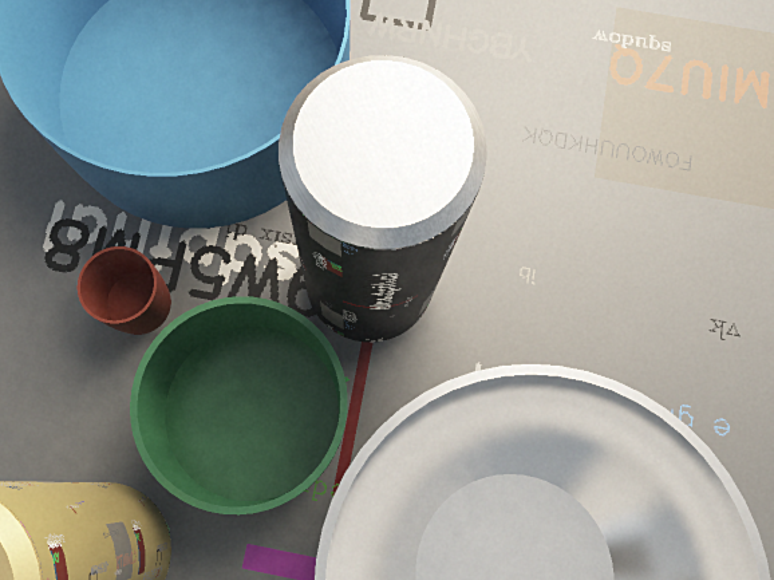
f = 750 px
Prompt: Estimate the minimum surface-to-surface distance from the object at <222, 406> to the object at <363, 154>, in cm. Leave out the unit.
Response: 0.7

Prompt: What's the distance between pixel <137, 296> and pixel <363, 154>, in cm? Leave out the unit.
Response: 16.0

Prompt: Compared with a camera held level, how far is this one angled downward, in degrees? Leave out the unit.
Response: 75

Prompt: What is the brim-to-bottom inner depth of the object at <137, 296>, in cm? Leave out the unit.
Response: 2.8

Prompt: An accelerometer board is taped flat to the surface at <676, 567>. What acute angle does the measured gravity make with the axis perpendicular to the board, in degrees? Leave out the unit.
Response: 43

